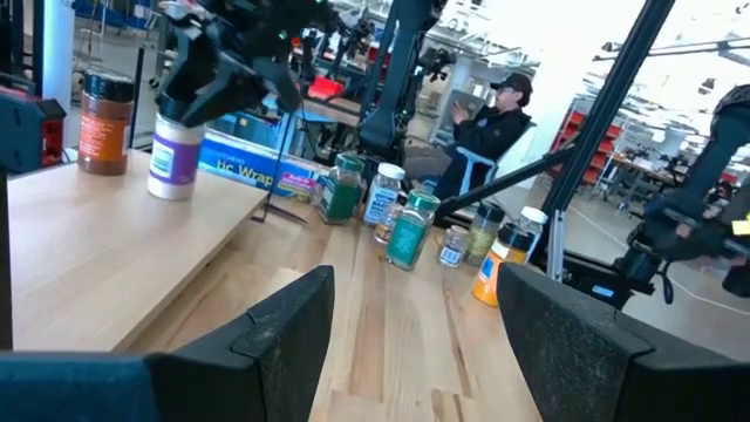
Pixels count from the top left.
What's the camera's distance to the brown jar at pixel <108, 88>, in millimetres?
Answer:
381 millimetres
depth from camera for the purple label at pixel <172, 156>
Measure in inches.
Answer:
15.7 inches
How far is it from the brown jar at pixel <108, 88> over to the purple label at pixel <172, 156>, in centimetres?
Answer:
9.0 centimetres
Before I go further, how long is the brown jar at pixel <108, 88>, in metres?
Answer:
0.107 metres
